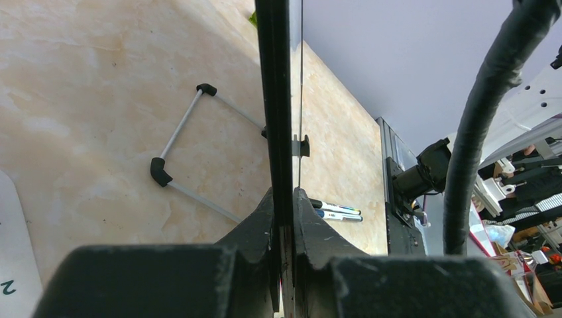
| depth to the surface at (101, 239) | 0.184 m. |
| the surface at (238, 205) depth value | 0.284 m. |
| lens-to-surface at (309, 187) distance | 0.397 m. |
